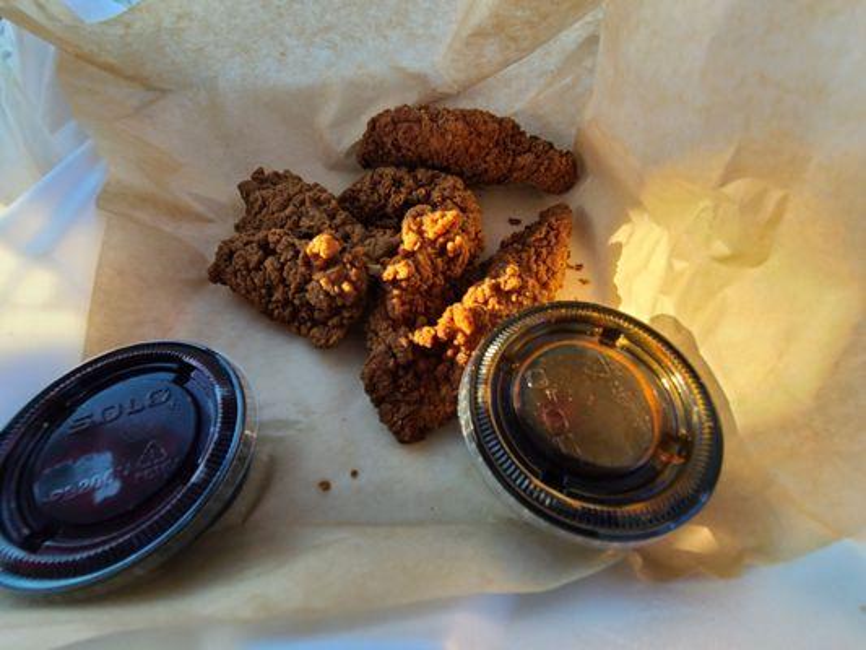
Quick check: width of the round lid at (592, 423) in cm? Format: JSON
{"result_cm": 7}
